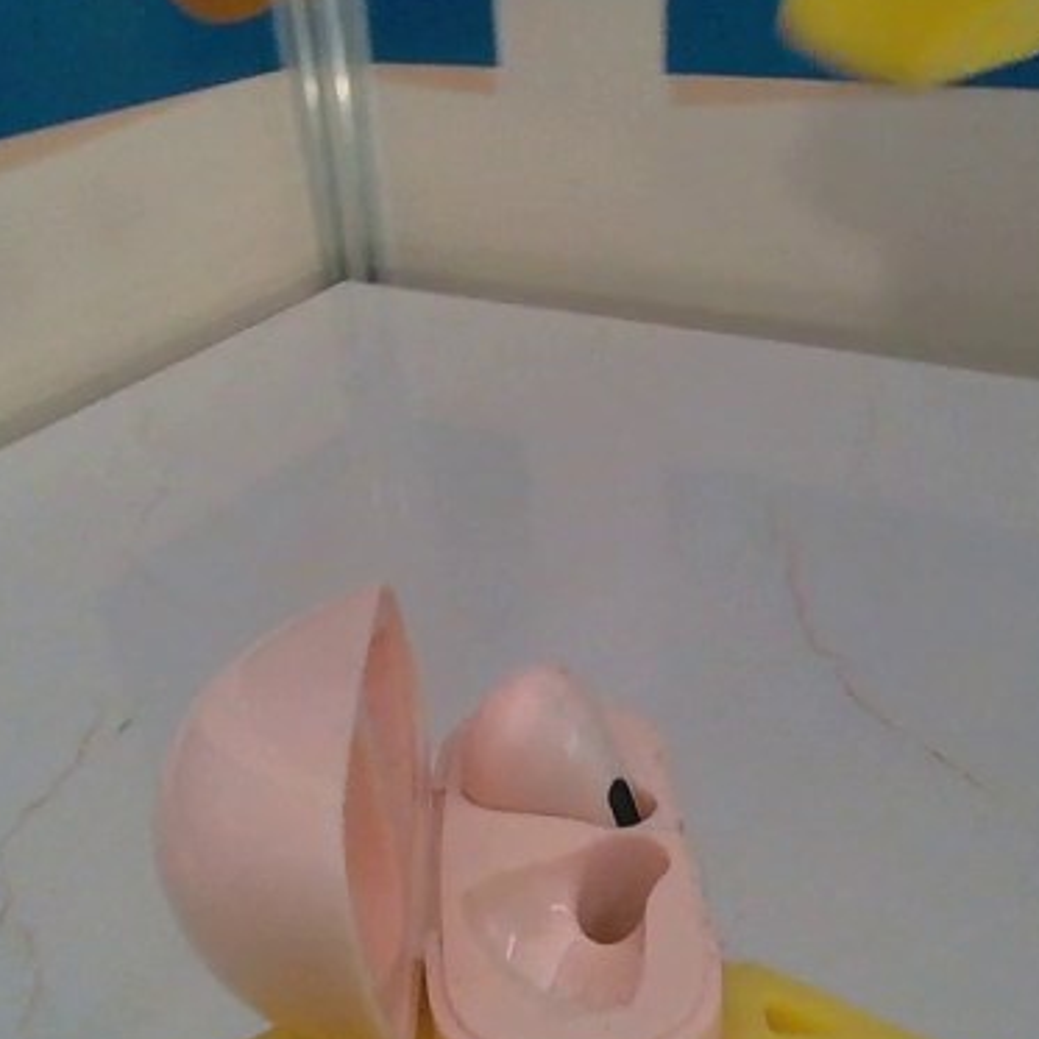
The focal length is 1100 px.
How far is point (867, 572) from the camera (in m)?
0.416
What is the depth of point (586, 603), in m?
0.409
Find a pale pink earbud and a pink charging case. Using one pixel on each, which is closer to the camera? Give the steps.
Pale pink earbud: pixel (541, 753), depth ≈ 9.0 cm
Pink charging case: pixel (335, 873), depth ≈ 6.4 cm
Depths: 6.4 < 9.0
Closer: pink charging case
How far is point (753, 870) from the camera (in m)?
0.298
